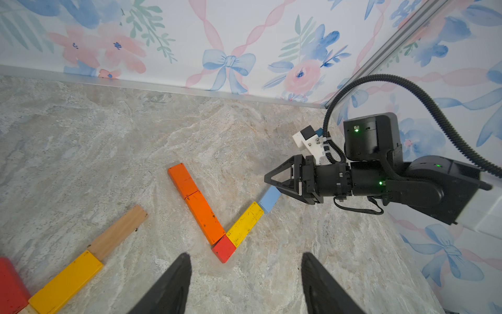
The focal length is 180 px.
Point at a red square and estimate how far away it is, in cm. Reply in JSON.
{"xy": [223, 249], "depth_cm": 30.1}
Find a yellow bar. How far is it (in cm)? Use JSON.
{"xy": [245, 224], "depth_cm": 33.7}
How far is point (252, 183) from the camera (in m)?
0.40
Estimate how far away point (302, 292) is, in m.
0.34
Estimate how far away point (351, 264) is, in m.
0.42
